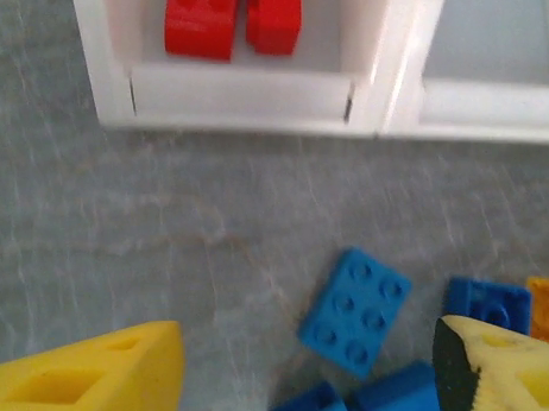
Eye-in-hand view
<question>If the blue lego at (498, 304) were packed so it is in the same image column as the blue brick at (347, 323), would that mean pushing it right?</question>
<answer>no</answer>
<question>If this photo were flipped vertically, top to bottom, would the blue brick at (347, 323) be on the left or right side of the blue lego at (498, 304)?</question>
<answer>left</answer>
